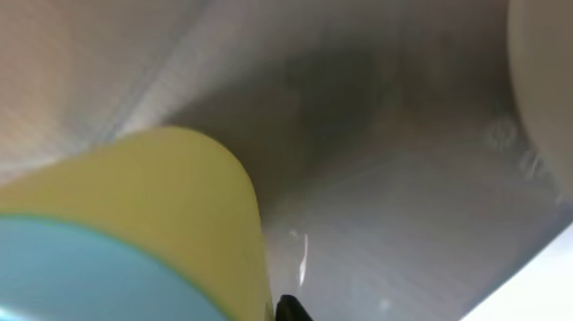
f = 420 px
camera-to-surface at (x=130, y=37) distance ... 145 mm
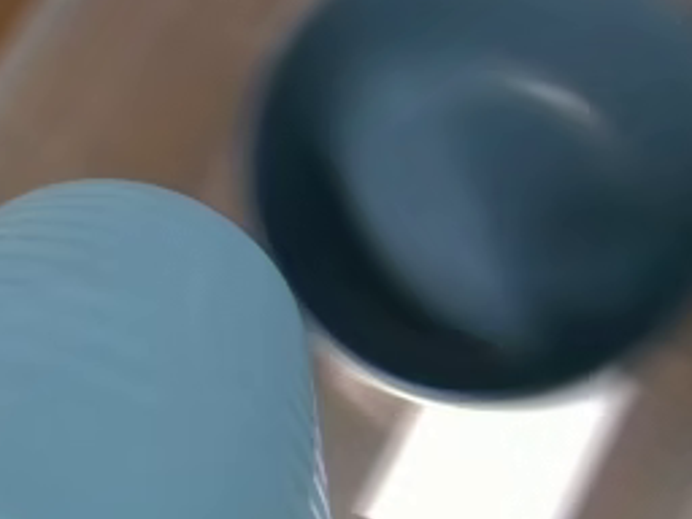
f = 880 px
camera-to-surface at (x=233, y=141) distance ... 410 mm
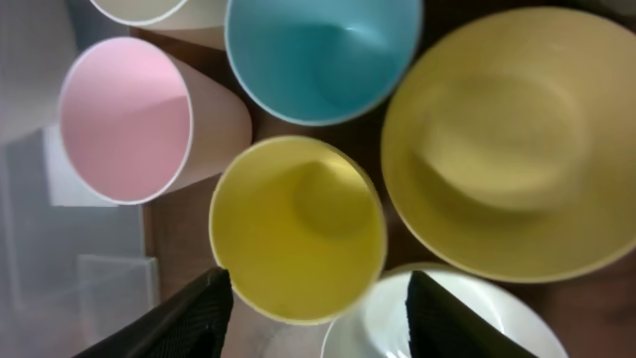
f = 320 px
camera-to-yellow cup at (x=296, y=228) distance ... 204 mm
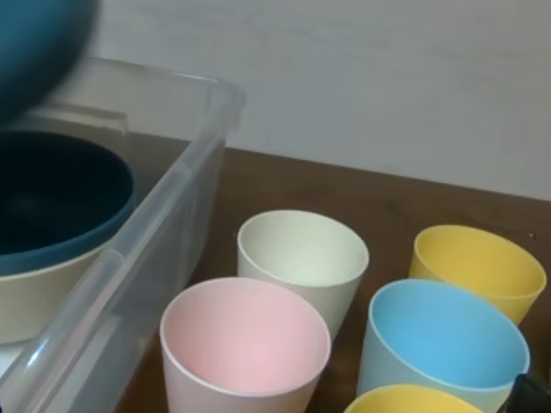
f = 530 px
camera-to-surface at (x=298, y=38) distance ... 569 mm
